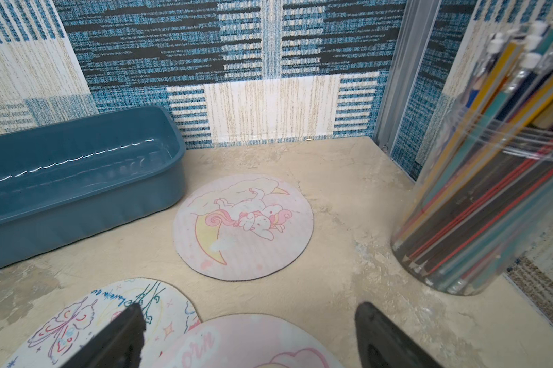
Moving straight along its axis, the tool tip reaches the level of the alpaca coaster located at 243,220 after 19 cm.
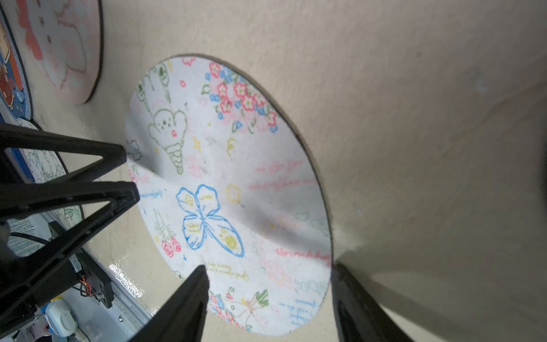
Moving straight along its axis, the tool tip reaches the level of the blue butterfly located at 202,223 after 5 cm.
